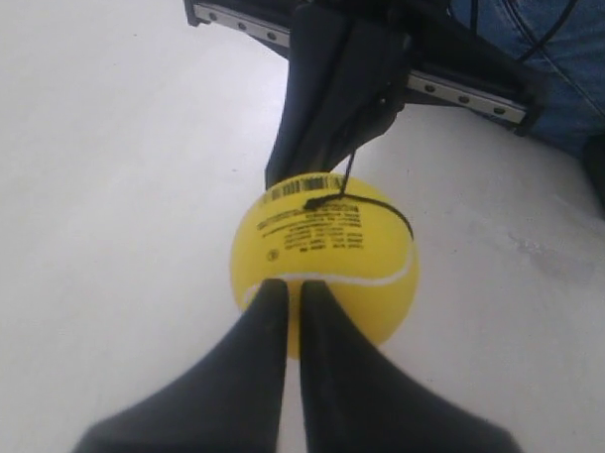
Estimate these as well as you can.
Q1. For this image, determine the depth of pixel (219, 349).
A1. 8.3 cm.

Q2. distance from camera to pixel (493, 397)?
A2. 29.1 cm.

Q3. How much distance separates the camera from pixel (107, 273)?
A3. 30.7 cm.

Q4. Depth-wise, which is further back, pixel (77, 191) or pixel (351, 77)?
A4. Pixel (77, 191).

Q5. So how far away from us is pixel (63, 313) in this picture?
A5. 28.2 cm.

Q6. how far away is pixel (493, 397) from pixel (77, 191)
A6. 30.6 cm.

Q7. I'd like the distance from the camera to pixel (18, 198).
A7. 33.8 cm.

